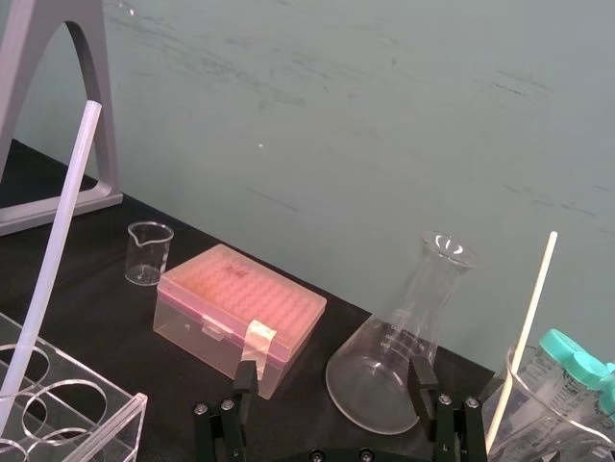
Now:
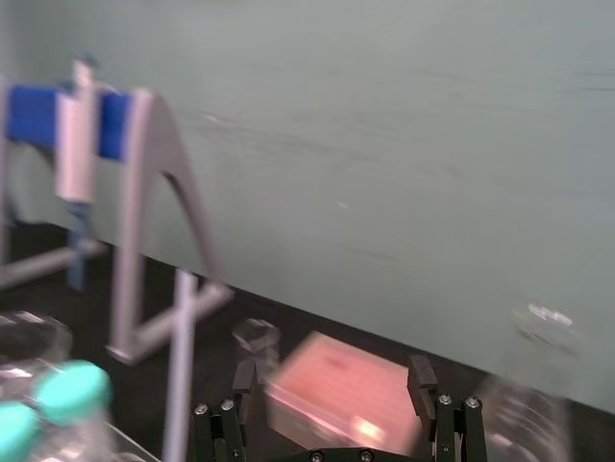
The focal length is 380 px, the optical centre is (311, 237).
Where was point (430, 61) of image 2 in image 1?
[378, 19]
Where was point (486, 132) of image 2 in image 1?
[411, 104]
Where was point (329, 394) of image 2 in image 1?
[225, 296]
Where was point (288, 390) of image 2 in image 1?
[182, 286]
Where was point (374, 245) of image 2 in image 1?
[282, 193]
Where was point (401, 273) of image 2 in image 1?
[302, 226]
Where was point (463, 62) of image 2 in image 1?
[407, 30]
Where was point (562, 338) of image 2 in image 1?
[460, 259]
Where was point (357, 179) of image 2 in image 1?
[281, 121]
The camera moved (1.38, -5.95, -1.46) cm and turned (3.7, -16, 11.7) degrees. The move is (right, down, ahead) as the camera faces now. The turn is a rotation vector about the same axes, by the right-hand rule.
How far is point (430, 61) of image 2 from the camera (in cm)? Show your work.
Same point in image 1: (378, 19)
Lens distortion: small
With the camera's turn undone = (378, 19) rotated by (-3.7, 16, -11.7) degrees = (443, 15)
Parallax in y = 15 - 61 = -46 px
Pixels from centre = 15 - 237 = -222 px
Depth = (focal length · move down - pixels from centre · move ahead) / parallax = (380 · (-5.95) - (-222) · (-1.46)) / (-46) = (-2261 - 324.12) / (-46) = -2585.12 / (-46) = 56.2 cm
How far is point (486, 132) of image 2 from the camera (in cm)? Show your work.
Same point in image 1: (411, 104)
Lens distortion: small
With the camera's turn undone = (411, 104) rotated by (-3.7, 16, -11.7) degrees = (501, 88)
Parallax in y = 88 - 132 = -44 px
Pixels from centre = 88 - 237 = -149 px
Depth = (focal length · move down - pixels from centre · move ahead) / parallax = (380 · (-5.95) - (-149) · (-1.46)) / (-44) = (-2261 - 217.54) / (-44) = -2478.54 / (-44) = 56.3 cm
